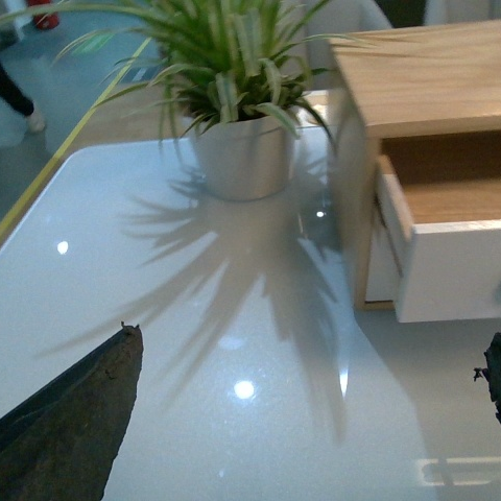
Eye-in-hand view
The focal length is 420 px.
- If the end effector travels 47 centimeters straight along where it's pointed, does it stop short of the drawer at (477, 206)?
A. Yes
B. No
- B. No
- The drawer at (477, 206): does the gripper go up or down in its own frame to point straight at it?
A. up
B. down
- B. down
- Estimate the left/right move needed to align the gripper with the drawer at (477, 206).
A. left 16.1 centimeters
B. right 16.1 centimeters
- B. right 16.1 centimeters
